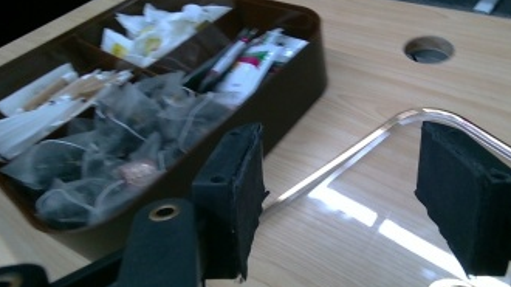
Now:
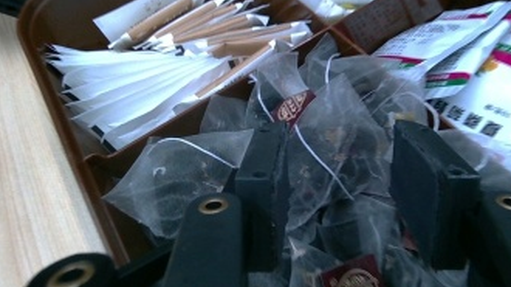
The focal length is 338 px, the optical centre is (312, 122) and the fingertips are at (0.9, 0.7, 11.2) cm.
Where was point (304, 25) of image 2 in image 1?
[128, 72]
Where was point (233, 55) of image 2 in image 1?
[84, 96]
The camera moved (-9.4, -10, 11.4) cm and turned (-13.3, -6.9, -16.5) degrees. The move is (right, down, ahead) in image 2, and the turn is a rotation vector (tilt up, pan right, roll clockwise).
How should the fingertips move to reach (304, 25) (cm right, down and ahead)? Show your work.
In image 1: (128, 72)
Lens distortion: small
With the camera's turn undone = (128, 72) rotated by (13.3, 6.9, 16.5) degrees = (198, -54)
Shift in x = 198 - 304 = -106 px
Pixels from centre = 198 - 312 = -114 px
Depth = (focal length · move right - pixels from centre · move ahead) / shift = (338 · (-9.4) - (-114) · 11.4) / (-106) = (-3177.2 - (-1299.6)) / (-106) = -1877.6 / (-106) = 17.7 cm
Right of the camera = (x - centre x) · depth / focal length = (304 - 312) · 17.7 / 338 = -0.4 cm
Down from the camera = (y - centre y) · depth / focal length = (25 - 122) · 17.7 / 338 = -5.1 cm
Offset = (right, down, depth) - fingertips = (-0.4, -5.1, 17.7) - (0.9, 0.7, 11.2) = (-1.3, -5.8, 6.5) cm
Between the fingers? no
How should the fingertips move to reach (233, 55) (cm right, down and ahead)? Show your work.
In image 1: (84, 96)
Lens distortion: small
With the camera's turn undone = (84, 96) rotated by (13.3, 6.9, 16.5) degrees = (153, -39)
Shift in y = -39 - 55 = -94 px
Pixels from centre = -39 - 122 = -161 px
Depth = (focal length · move down - pixels from centre · move ahead) / shift = (338 · (-10) - (-161) · 11.4) / (-94) = (-3380 - (-1835.4)) / (-94) = -1544.6 / (-94) = 16.4 cm
Right of the camera = (x - centre x) · depth / focal length = (233 - 312) · 16.4 / 338 = -3.8 cm
Down from the camera = (y - centre y) · depth / focal length = (55 - 122) · 16.4 / 338 = -3.3 cm
Offset = (right, down, depth) - fingertips = (-3.8, -3.3, 16.4) - (0.9, 0.7, 11.2) = (-4.7, -4.0, 5.2) cm
Between the fingers? no
